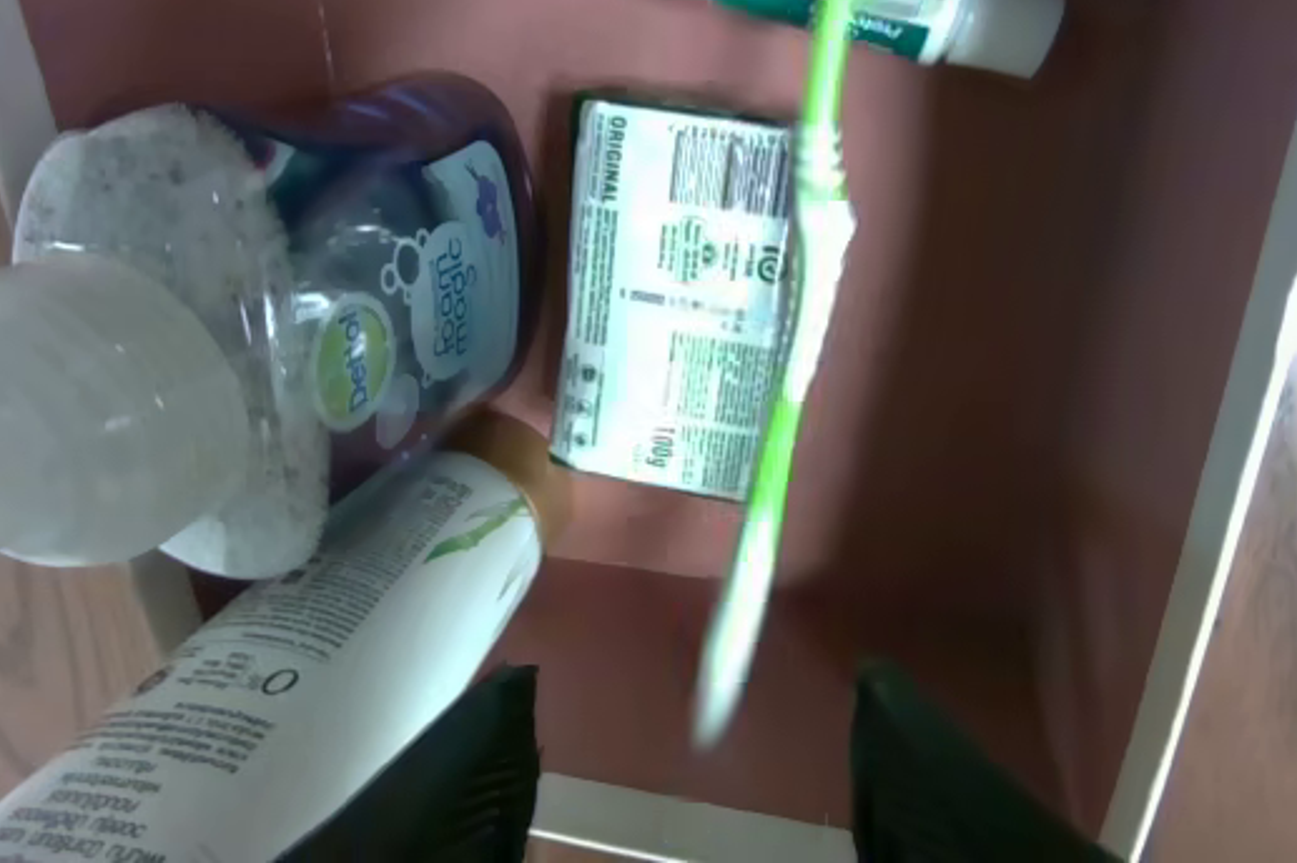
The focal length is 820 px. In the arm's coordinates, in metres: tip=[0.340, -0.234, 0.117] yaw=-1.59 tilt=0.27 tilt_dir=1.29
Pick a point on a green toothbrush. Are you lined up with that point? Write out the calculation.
Green toothbrush: pixel (781, 430)
Spot straight below the gripper: (784, 406)
Offset right in the image ≈ 0.000 m
Offset up in the image ≈ -0.006 m
Image right, in the arm's axes = (cos(yaw), sin(yaw)) = (cos(-1.59), sin(-1.59)) = (-0.019, -1.000)
Image up, in the arm's axes = (-sin(yaw), cos(yaw)) = (1.000, -0.019)
Move = offset right × image right + offset up × image up = 0.000 × (-0.019, -1.000) + (-0.006) × (1.000, -0.019) = (-0.006, 0.000) m
Goal = tip + move = (0.340, -0.234) + (-0.006, 0.000) = (0.334, -0.234) m
Distance to move = √((-0.006)² + 0.000²) = 0.006 m
Lined up (within 0.02 m)? 0.006 < 0.02, so yes
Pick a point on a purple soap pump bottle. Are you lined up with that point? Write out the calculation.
Purple soap pump bottle: pixel (380, 287)
Spot straight below the gripper: (784, 406)
Offset right in the image ≈ -0.063 m
Offset up in the image ≈ 0.036 m
Image right, in the arm's axes = (cos(yaw), sin(yaw)) = (cos(-1.59), sin(-1.59)) = (-0.019, -1.000)
Image up, in the arm's axes = (-sin(yaw), cos(yaw)) = (1.000, -0.019)
Move = offset right × image right + offset up × image up = -0.063 × (-0.019, -1.000) + 0.036 × (1.000, -0.019) = (0.037, 0.062) m
Goal = tip + move = (0.340, -0.234) + (0.037, 0.062) = (0.377, -0.172) m
Distance to move = √(0.037² + 0.062²) = 0.072 m
Lined up (within 0.02 m)? 0.072 ≥ 0.02, so no
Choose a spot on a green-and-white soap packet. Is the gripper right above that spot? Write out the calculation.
Green-and-white soap packet: pixel (663, 299)
Spot straight below the gripper: (784, 406)
Offset right in the image ≈ -0.027 m
Offset up in the image ≈ 0.023 m
Image right, in the arm's axes = (cos(yaw), sin(yaw)) = (cos(-1.59), sin(-1.59)) = (-0.019, -1.000)
Image up, in the arm's axes = (-sin(yaw), cos(yaw)) = (1.000, -0.019)
Move = offset right × image right + offset up × image up = -0.027 × (-0.019, -1.000) + 0.023 × (1.000, -0.019) = (0.024, 0.027) m
Goal = tip + move = (0.340, -0.234) + (0.024, 0.027) = (0.364, -0.207) m
Distance to move = √(0.024² + 0.027²) = 0.036 m
Lined up (within 0.02 m)? 0.036 ≥ 0.02, so no
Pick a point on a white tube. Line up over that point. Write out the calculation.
White tube: pixel (304, 676)
Spot straight below the gripper: (784, 406)
Offset right in the image ≈ -0.071 m
Offset up in the image ≈ -0.029 m
Image right, in the arm's axes = (cos(yaw), sin(yaw)) = (cos(-1.59), sin(-1.59)) = (-0.019, -1.000)
Image up, in the arm's axes = (-sin(yaw), cos(yaw)) = (1.000, -0.019)
Move = offset right × image right + offset up × image up = -0.071 × (-0.019, -1.000) + (-0.029) × (1.000, -0.019) = (-0.028, 0.072) m
Goal = tip + move = (0.340, -0.234) + (-0.028, 0.072) = (0.312, -0.162) m
Distance to move = √((-0.028)² + 0.072²) = 0.077 m
Lined up to begin with (within 0.02 m)? 0.077 ≥ 0.02, so no
